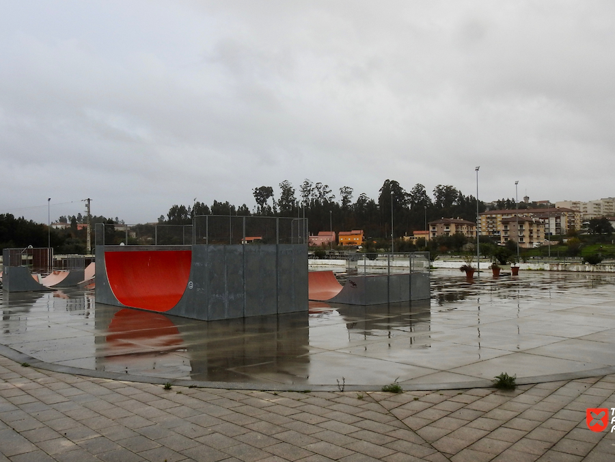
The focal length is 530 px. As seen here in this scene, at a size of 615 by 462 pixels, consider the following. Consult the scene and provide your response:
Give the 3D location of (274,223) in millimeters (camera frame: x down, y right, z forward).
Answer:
(-215, -969, 15384)

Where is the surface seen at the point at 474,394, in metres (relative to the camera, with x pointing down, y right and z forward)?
(2.05, 2.09, 6.81)

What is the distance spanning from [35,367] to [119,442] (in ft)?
13.4

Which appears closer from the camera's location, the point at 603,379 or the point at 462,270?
the point at 603,379

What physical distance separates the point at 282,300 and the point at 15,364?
8137mm

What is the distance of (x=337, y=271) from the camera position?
125 feet

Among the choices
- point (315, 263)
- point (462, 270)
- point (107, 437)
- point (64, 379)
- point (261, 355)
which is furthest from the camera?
point (315, 263)

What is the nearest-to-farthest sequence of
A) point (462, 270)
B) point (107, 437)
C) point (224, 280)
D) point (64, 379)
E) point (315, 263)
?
point (107, 437) < point (64, 379) < point (224, 280) < point (462, 270) < point (315, 263)

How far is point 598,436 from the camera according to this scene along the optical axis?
209 inches

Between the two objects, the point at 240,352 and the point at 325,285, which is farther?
the point at 325,285

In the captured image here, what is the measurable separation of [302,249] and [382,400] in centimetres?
957

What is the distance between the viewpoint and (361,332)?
12070 millimetres

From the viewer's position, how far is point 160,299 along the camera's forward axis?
17.8 metres

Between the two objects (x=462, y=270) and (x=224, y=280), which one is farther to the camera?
(x=462, y=270)

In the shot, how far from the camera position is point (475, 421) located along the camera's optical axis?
5712 mm

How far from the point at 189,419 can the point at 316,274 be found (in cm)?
1659

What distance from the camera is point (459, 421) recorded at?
571cm

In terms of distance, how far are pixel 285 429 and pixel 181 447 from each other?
3.57ft

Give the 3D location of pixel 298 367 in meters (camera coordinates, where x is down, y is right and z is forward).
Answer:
(2.16, -0.15, 8.43)

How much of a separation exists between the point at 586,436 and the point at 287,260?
10829 mm

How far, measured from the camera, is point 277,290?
15381 mm

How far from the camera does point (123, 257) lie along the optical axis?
19.3m

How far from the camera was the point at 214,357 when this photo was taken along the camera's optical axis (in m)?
9.20
